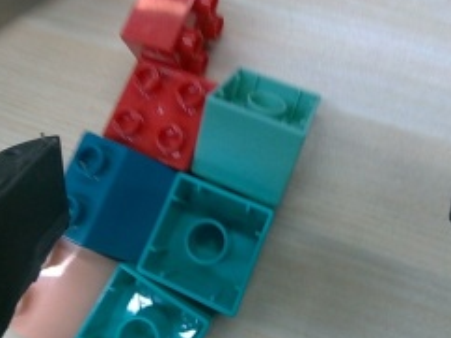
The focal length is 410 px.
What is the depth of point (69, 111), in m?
0.162
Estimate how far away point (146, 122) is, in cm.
13.5
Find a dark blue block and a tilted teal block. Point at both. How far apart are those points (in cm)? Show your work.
Dark blue block: at (116, 200), depth ≈ 12.2 cm
Tilted teal block: at (252, 137), depth ≈ 12.2 cm
Difference across the image ≈ 4.5 cm
Depth difference = 12.2 − 12.2 = 0.0 cm
Straight-line distance = √(difference across the image² + depth difference²) = √(4.5² + 0.0²) = 4.5 cm
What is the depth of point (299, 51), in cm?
15.7
